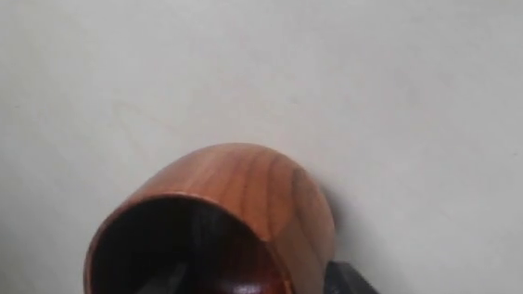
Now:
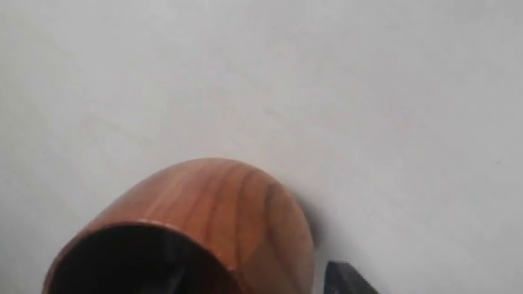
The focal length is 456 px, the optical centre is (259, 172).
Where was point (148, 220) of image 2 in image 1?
[188, 193]
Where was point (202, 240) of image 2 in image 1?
[238, 213]
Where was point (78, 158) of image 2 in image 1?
[108, 142]
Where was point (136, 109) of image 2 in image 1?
[166, 97]
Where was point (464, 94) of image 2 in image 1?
[483, 87]
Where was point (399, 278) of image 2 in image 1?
[415, 264]
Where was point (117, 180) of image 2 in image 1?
[145, 164]
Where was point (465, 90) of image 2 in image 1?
[485, 83]
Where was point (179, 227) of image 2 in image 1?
[217, 200]
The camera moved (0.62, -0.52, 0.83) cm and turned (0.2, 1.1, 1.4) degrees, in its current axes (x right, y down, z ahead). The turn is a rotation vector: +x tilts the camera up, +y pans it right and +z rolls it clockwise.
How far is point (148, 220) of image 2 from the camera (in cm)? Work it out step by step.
Match in image 1: (188, 193)
Lens distortion: small
Corrected for the turn = (188, 193) rotated by (-0.2, -1.1, -1.4) degrees = (180, 197)
Disparity in x = 180 − 148 = 32 px
Pixels from centre = 180 − 259 = -79 px
Depth = (focal length × move right − pixels from centre × move ahead) / disparity = (456 × 0.62 − (-79) × 0.83) / 32 = (282.72 − (-65.57)) / 32 = 348.29 / 32 = 10.9 cm
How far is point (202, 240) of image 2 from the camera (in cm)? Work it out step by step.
Match in image 1: (238, 213)
Lens distortion: small
Corrected for the turn = (238, 213) rotated by (-0.2, -1.1, -1.4) degrees = (230, 215)
Disparity in x = 230 − 202 = 28 px
Pixels from centre = 230 − 259 = -29 px
Depth = (focal length × move right − pixels from centre × move ahead) / disparity = (456 × 0.62 − (-29) × 0.83) / 28 = (282.72 − (-24.07)) / 28 = 306.79 / 28 = 11.0 cm
